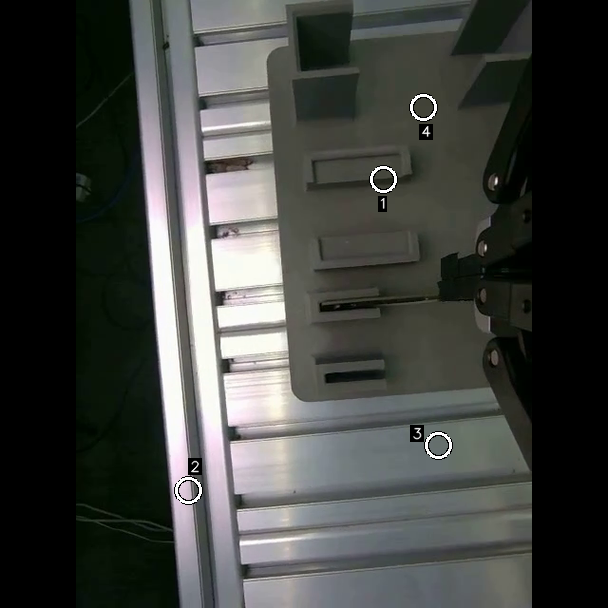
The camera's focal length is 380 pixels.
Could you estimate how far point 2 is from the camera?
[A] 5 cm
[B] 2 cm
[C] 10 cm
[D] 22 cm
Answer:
D
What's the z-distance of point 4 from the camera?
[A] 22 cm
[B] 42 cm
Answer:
A
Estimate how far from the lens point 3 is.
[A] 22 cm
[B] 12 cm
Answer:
A
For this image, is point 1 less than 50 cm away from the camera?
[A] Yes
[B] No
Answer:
A
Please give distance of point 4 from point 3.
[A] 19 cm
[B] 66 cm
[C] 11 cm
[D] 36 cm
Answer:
A
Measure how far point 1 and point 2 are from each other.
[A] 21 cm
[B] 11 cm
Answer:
A
